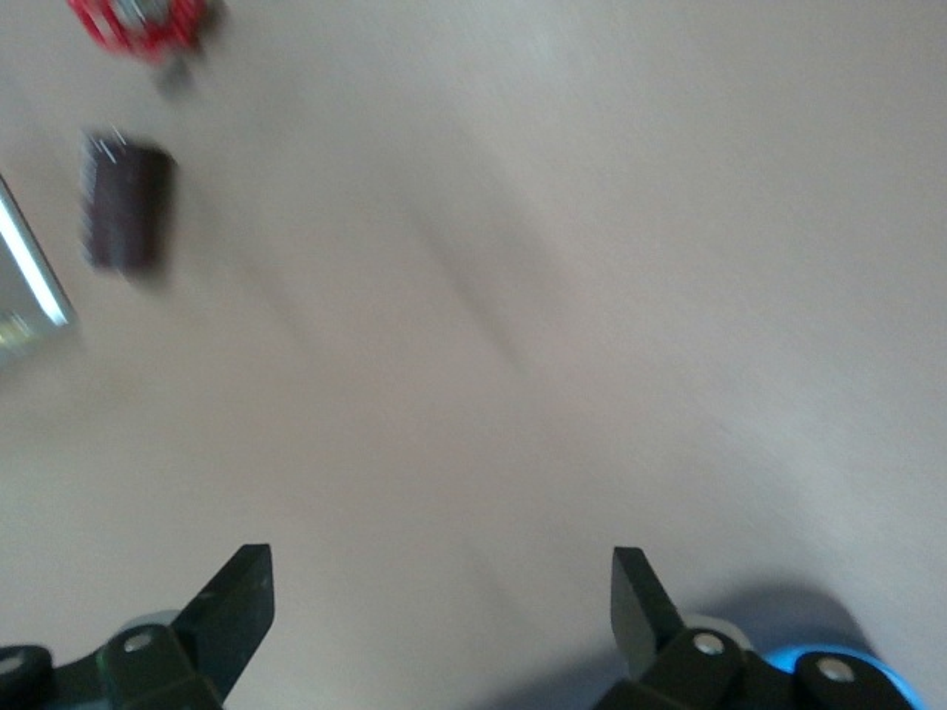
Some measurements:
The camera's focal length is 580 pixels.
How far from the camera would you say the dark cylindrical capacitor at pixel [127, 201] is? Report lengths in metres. 0.265 metres.
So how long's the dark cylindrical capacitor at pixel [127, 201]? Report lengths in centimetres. 6.3 centimetres.
